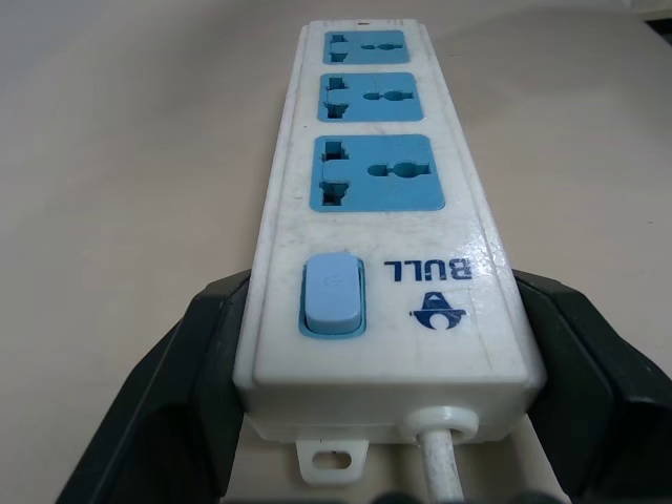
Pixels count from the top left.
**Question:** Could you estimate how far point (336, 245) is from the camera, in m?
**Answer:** 0.089 metres.

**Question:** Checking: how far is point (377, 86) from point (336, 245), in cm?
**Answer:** 7.0 centimetres.

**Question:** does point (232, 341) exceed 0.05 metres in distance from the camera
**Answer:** Yes.

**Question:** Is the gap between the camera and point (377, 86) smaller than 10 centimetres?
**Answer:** No.

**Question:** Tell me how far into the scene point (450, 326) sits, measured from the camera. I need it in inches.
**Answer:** 3.0 inches.

